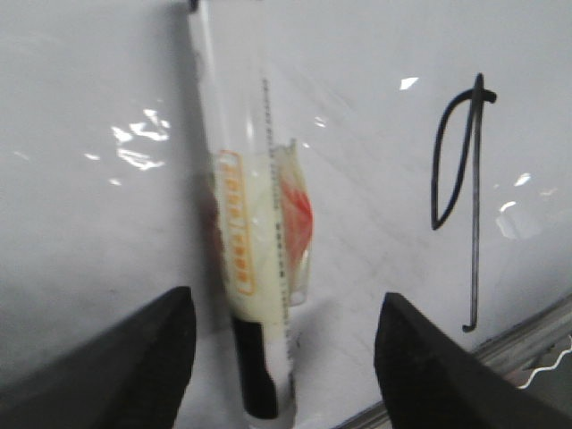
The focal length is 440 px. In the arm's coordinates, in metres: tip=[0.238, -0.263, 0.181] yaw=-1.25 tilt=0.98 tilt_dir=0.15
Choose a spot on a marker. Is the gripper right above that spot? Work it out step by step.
Marker: pixel (246, 268)
Going straight down, the gripper lands at: (285, 321)
Gap right in the image ~ -0.015 m
Gap up in the image ~ 0.004 m
Image right, in the arm's axes = (cos(yaw), sin(yaw)) = (cos(-1.25), sin(-1.25)) = (0.315, -0.949)
Image up, in the arm's axes = (-sin(yaw), cos(yaw)) = (0.949, 0.315)
Move = gap right * image right + gap up * image up = -0.015 * (0.315, -0.949) + 0.004 * (0.949, 0.315) = (-0.001, 0.015) m
New position = tip + move = (0.238, -0.263) + (-0.001, 0.015) = (0.237, -0.248) m
Distance to move = sqrt((-0.001)**2 + 0.015**2) = 0.015 m
Lined up (within 0.02 m)? 0.015 < 0.02, so yes
